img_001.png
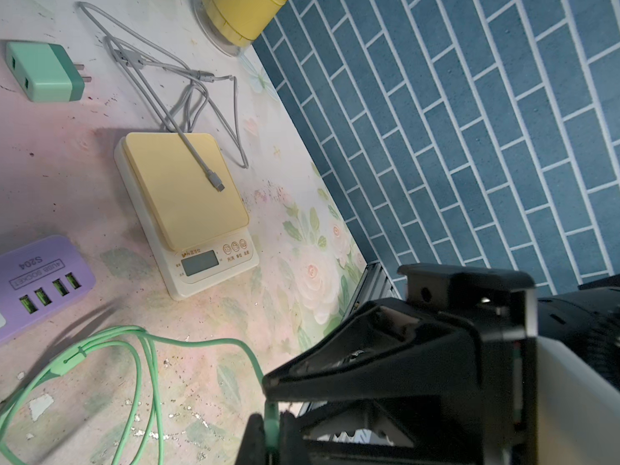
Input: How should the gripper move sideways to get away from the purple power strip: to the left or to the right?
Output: Right
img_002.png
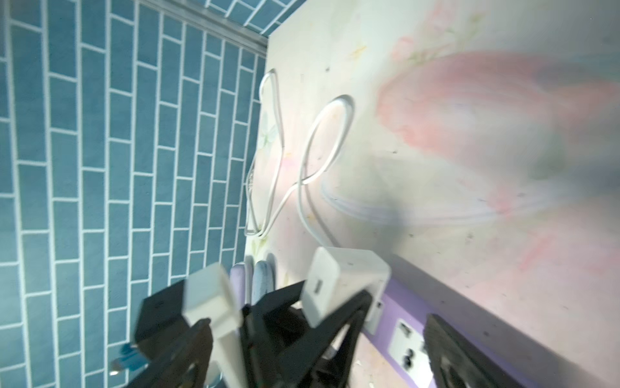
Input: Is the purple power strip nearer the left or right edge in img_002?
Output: Right
